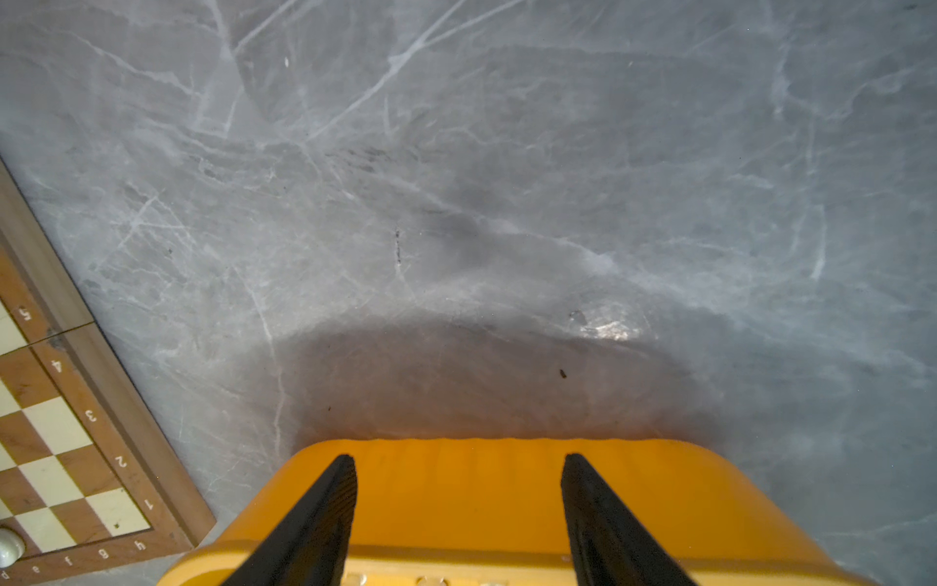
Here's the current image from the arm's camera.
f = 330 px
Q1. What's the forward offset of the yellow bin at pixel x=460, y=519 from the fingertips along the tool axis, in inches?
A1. 0.3 inches

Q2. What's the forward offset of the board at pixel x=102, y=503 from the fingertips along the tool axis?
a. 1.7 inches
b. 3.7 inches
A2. a

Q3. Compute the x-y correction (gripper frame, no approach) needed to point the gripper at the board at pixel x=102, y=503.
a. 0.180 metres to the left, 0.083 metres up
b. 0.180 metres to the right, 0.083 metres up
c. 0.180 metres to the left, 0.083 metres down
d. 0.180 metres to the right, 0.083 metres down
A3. c

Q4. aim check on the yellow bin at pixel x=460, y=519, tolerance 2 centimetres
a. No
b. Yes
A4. a

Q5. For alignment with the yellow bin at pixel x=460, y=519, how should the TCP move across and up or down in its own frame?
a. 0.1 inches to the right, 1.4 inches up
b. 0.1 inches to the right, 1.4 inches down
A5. b

